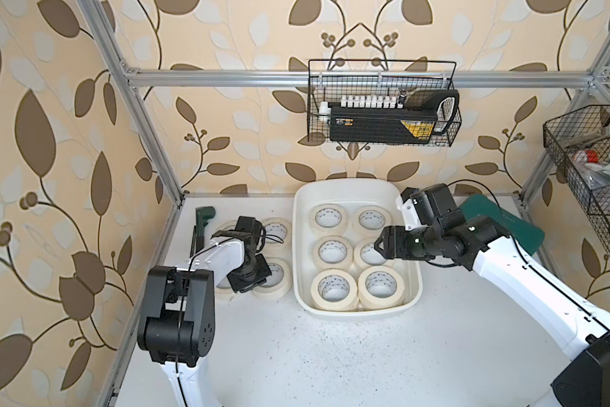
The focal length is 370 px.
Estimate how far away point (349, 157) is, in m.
1.156
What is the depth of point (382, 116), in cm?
84.7
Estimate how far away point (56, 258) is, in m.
0.736
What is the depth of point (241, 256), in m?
0.715
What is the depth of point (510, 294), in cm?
53.3
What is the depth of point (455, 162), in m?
1.165
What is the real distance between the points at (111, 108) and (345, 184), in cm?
66.9
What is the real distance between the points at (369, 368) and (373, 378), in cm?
2.6
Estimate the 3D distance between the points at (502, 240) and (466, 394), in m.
0.460
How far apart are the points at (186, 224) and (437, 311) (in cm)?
81.1
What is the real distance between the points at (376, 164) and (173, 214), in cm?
70.8
